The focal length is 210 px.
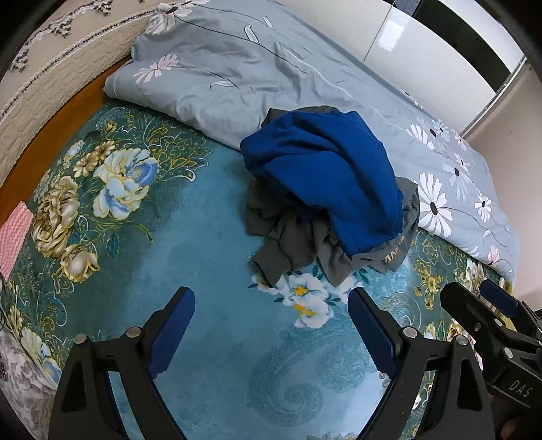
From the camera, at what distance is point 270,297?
1.143 ft

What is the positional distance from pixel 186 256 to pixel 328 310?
10.89 inches

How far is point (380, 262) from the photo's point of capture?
0.359 metres

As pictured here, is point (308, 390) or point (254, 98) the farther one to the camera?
point (254, 98)

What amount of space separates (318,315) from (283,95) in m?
0.503

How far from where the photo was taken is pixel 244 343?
314 millimetres

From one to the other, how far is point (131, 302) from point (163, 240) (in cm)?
13.5

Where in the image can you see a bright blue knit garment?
(325, 173)

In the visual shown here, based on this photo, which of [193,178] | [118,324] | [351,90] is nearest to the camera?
[118,324]

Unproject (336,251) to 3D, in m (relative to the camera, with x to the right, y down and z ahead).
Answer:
(0.123, 0.040, 0.363)

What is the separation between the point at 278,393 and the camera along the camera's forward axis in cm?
28.7

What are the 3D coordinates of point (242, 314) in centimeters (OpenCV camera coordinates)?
(-4.5, 14.4, 33.2)

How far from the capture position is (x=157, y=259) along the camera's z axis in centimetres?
34.2

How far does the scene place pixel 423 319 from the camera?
0.374m

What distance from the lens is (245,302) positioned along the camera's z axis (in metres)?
0.340

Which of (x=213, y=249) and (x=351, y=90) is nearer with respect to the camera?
(x=213, y=249)

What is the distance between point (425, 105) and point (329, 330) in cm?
113.2

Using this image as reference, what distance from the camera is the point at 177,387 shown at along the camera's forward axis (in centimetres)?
26.6
